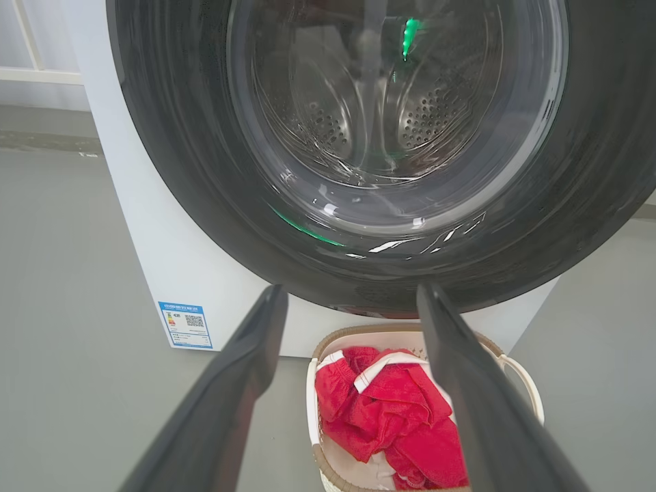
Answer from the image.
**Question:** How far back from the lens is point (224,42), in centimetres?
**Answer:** 31.2 centimetres

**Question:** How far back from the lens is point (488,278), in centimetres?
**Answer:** 37.8 centimetres

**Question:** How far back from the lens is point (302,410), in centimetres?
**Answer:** 54.2 centimetres

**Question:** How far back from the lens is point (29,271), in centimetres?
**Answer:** 72.8 centimetres

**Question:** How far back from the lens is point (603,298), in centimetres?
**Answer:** 78.2 centimetres

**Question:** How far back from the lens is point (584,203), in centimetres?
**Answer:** 30.8 centimetres

